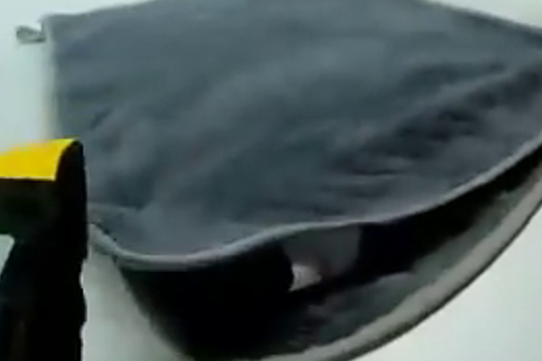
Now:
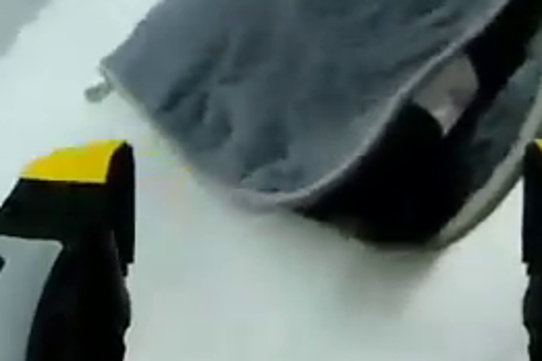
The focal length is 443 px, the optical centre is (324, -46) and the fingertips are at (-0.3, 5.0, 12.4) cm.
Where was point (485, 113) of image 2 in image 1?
[340, 295]
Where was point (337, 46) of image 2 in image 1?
[251, 151]
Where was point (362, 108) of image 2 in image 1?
[235, 219]
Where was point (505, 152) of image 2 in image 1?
[334, 338]
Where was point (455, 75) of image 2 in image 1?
[336, 246]
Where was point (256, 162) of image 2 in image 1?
[111, 198]
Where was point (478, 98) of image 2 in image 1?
[342, 278]
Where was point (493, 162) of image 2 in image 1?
[316, 341]
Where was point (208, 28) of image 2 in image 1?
[156, 56]
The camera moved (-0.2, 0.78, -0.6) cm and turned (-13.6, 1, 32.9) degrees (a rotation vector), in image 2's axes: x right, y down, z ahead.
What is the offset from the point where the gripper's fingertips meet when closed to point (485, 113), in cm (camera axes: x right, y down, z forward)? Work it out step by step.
Same point in image 1: (340, 295)
Lens distortion: too large to triangulate
Estimated depth ≈ 14.3 cm
Right of the camera ≈ 5.8 cm
Down from the camera ≈ 5.7 cm
Offset = (right, down, depth) − fingertips = (5.8, 5.7, 14.3) − (-0.3, 5.0, 12.4) = (6.1, 0.7, 1.9) cm
Between the fingers? no
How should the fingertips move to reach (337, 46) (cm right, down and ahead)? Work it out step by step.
Same point in image 1: (251, 151)
Lens distortion: too large to triangulate
Estimated depth ≈ 21.3 cm
Right of the camera = (x − centre x) × depth ÷ focal length = (337 − 324) × 21.3 ÷ 443 = 0.6 cm
Down from the camera = (y − centre y) × depth ÷ focal length = (46 − (-46)) × 21.3 ÷ 443 = 4.4 cm
Offset = (right, down, depth) − fingertips = (0.6, 4.4, 21.3) − (-0.3, 5.0, 12.4) = (0.9, -0.6, 8.9) cm
Between the fingers? no
